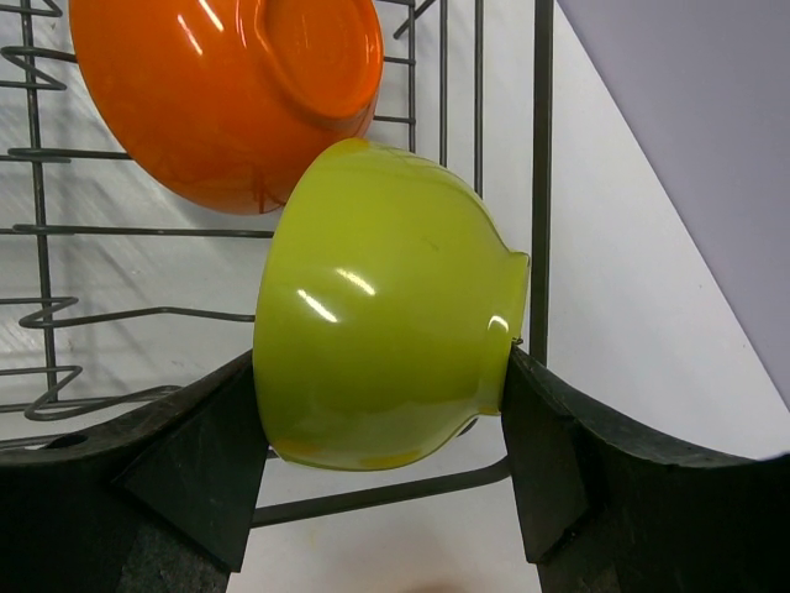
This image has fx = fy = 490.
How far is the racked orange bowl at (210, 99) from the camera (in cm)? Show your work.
Real span: about 9.2 cm
Opposite edges: (96, 107), (374, 107)
Span in pixels = 374 - 96 = 278 px
Depth = focal length * real span / span in pixels = 490 * 9.2 / 278 = 16.2 cm
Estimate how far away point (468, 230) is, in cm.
13.2
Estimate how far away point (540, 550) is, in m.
0.103
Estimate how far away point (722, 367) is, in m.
0.372
